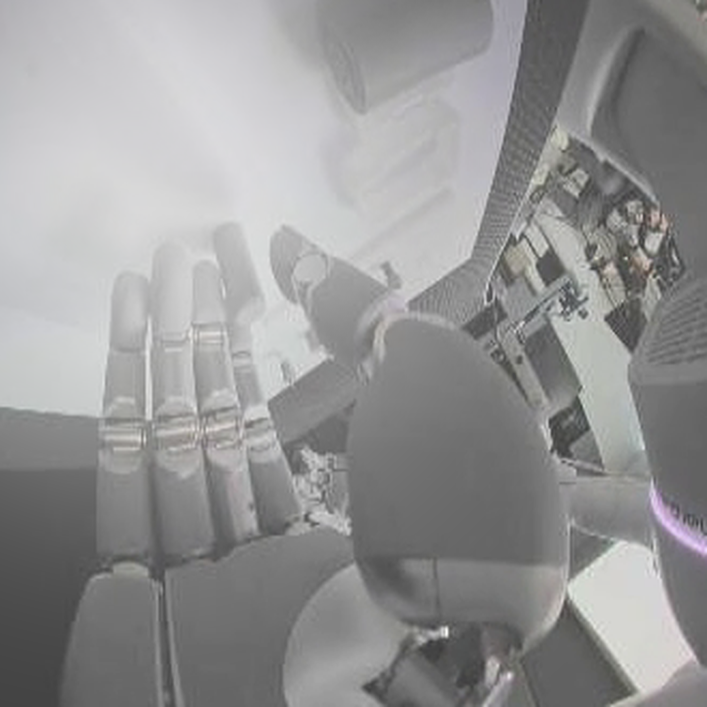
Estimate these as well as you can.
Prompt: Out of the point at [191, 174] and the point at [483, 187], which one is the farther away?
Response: point at [483, 187]

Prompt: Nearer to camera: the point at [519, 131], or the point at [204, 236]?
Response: point at [204, 236]

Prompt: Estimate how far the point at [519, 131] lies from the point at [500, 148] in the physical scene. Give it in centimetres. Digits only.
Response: 2.3

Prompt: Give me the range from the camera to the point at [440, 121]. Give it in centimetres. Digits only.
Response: 14.5

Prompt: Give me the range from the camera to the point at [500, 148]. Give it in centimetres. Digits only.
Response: 20.6

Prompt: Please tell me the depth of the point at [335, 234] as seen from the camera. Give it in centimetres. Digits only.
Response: 18.5

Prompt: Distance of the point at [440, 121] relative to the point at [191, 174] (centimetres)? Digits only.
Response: 13.6

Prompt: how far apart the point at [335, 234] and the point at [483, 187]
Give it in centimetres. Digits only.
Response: 14.9

